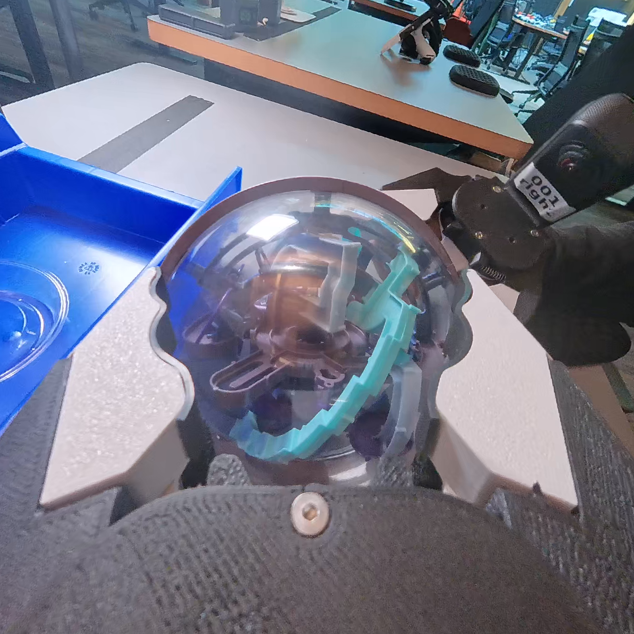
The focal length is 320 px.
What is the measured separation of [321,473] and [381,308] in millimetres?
69

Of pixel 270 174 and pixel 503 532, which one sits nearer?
pixel 503 532

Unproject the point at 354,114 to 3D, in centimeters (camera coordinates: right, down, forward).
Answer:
(7.2, -40.8, 61.9)

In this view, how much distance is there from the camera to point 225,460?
63mm

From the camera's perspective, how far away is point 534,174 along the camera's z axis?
20.2cm

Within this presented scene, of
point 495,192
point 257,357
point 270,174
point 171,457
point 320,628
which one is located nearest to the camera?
point 320,628

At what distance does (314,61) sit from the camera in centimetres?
61.6

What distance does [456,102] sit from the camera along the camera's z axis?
660 mm

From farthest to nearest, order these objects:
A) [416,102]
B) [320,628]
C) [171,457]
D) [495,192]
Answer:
[416,102] → [495,192] → [171,457] → [320,628]

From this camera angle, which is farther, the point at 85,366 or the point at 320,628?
the point at 85,366

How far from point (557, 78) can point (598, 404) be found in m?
4.766

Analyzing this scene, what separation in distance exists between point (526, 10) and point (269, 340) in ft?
23.525

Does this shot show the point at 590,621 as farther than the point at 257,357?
No

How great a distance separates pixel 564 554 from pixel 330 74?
71.6cm

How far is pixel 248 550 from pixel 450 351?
0.274ft

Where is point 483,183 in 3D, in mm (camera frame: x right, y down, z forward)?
(120, -98, 230)

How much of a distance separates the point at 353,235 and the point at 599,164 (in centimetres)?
13.6

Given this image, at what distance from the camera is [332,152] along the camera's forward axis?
517mm

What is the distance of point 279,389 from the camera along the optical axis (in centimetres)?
13.2

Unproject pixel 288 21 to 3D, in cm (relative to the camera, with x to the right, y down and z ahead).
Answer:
(-8.1, -82.4, 83.6)

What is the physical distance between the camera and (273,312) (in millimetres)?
129

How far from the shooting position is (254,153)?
457 mm

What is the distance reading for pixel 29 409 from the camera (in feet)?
0.232
